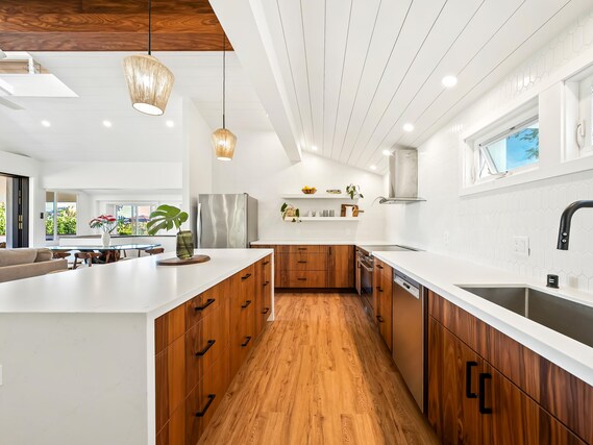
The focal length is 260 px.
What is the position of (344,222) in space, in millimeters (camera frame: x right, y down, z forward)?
(957, 2, 5228)

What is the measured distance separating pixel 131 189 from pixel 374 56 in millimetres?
6772

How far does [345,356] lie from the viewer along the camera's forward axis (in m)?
2.31

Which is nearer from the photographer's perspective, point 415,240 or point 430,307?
point 430,307

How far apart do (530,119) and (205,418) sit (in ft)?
8.23

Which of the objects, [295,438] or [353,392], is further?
[353,392]

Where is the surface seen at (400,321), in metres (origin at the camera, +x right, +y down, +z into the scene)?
(0.75, 0.71, 1.89)

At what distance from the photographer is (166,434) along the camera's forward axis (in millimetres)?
983

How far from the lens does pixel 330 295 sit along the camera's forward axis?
4.40 m

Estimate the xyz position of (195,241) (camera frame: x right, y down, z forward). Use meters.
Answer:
(-1.72, 0.32, 4.55)

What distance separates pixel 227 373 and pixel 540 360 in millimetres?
1599

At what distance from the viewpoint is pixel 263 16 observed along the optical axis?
5.47 ft

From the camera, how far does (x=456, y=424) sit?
114cm

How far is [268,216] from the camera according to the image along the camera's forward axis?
527 cm

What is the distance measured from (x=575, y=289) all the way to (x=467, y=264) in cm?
81

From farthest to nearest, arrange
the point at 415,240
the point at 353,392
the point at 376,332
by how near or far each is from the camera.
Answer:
the point at 415,240 → the point at 376,332 → the point at 353,392

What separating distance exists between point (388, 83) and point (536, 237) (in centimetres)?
148

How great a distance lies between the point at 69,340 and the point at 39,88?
6027 mm

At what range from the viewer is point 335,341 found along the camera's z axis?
261 centimetres

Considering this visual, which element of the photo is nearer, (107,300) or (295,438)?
(107,300)

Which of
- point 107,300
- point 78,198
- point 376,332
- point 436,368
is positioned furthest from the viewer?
point 78,198

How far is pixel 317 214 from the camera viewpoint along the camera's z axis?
5.19 meters

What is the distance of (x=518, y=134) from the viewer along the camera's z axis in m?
1.74
